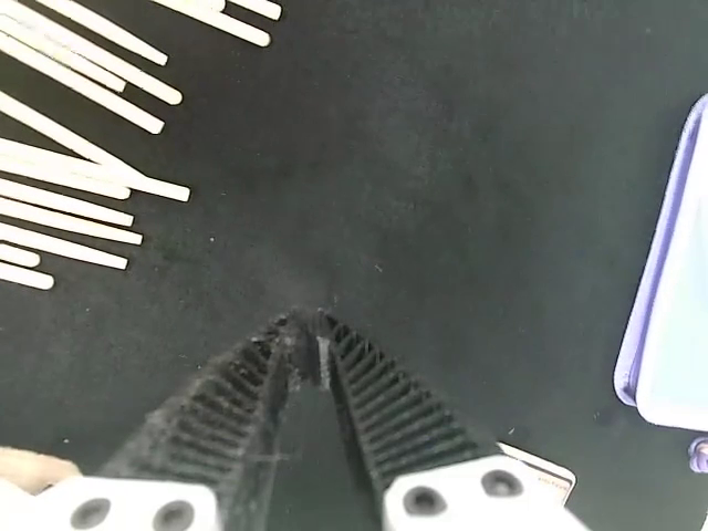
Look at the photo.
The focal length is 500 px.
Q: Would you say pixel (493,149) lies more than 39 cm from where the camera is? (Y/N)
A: N
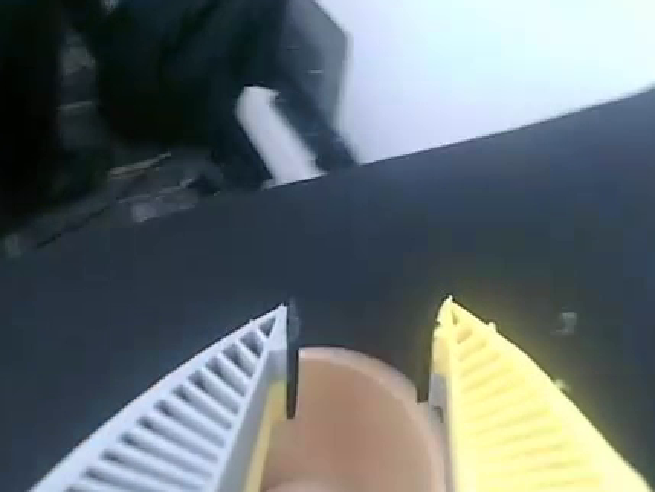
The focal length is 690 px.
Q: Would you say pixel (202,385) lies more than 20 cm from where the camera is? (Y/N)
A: N
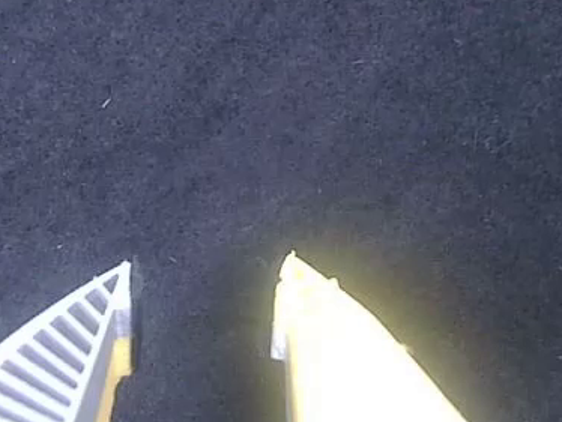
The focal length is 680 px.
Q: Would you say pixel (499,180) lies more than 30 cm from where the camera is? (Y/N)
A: N
